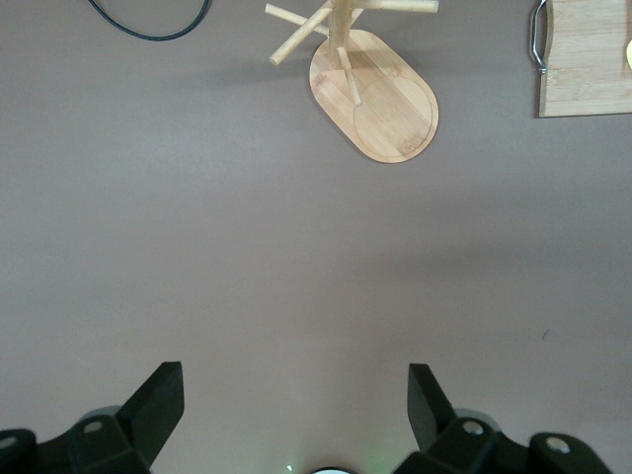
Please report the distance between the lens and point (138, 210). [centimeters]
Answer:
62.7 cm
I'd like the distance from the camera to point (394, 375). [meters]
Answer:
0.674 m
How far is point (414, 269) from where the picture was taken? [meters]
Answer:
0.635 m
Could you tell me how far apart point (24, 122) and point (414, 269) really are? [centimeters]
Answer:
67.1 cm
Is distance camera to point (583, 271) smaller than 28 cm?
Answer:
no
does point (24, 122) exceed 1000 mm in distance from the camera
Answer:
no
